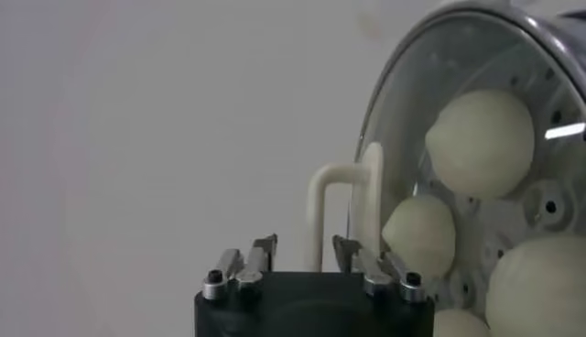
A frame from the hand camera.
Euclidean distance the surface at <222, 93> to the surface at <33, 21> (mm): 397
depth at the surface at <132, 104> (mm): 579
the surface at <2, 226> z distance from camera (mm): 555
camera depth of the surface at <224, 216> (mm): 562
the surface at <6, 239> distance from viewpoint (mm): 553
the surface at <33, 21> observed depth (mm): 583
the surface at <222, 93> distance to camera (mm): 575
depth reading for the surface at <96, 295> (mm): 543
